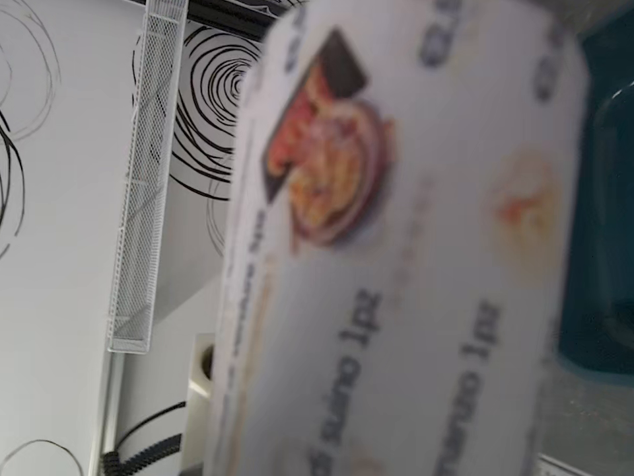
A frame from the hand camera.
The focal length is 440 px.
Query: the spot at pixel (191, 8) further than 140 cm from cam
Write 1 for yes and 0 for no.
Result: 0
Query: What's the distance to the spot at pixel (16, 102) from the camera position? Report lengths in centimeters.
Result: approx. 59.3 cm
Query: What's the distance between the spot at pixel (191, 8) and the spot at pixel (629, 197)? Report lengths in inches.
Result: approx. 24.2 in
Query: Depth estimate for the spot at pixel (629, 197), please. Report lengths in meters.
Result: approx. 0.391 m
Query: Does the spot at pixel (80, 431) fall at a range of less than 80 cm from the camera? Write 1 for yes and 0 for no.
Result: 1
